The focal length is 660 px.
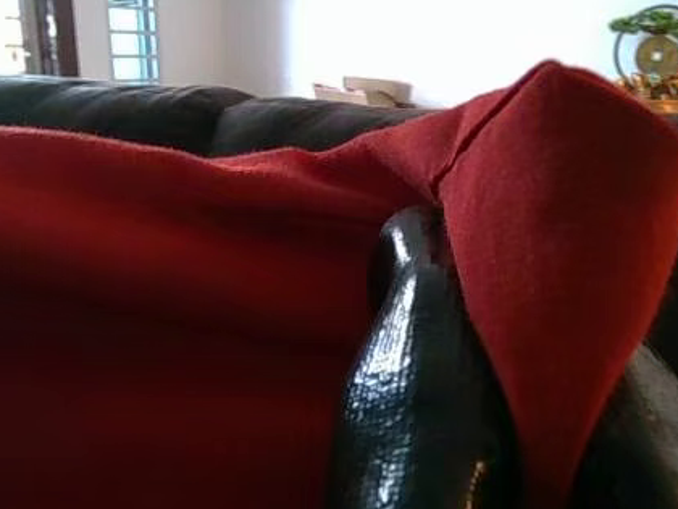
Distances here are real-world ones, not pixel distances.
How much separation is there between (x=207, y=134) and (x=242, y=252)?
2.427 feet

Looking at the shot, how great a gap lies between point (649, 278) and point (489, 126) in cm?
2.4

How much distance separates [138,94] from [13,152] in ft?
2.626

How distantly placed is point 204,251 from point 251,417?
28 millimetres

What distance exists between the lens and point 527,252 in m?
0.060

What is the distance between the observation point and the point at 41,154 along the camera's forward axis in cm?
11.0

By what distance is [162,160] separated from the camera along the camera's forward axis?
111 mm

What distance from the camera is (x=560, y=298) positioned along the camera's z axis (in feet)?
0.189

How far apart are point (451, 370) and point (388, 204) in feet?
0.163

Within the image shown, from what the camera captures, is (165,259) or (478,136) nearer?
(478,136)

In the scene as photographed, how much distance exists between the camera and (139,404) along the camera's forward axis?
0.316ft

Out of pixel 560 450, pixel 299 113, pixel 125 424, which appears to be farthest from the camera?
pixel 299 113

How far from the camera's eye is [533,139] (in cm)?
6.4

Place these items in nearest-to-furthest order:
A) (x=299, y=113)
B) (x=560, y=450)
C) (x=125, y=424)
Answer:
(x=560, y=450) < (x=125, y=424) < (x=299, y=113)

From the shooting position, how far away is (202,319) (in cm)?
10.3

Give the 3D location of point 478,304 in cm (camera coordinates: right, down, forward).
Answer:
(1.3, 0.5, 6.2)

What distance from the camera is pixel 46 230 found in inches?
4.08

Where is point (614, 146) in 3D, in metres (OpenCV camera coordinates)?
(0.026, -0.010, 0.060)

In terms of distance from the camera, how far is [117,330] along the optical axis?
0.103 metres

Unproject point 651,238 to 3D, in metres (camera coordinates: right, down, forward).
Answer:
(0.028, -0.001, 0.058)

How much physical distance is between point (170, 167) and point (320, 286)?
32 millimetres

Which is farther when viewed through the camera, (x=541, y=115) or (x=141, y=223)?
(x=141, y=223)
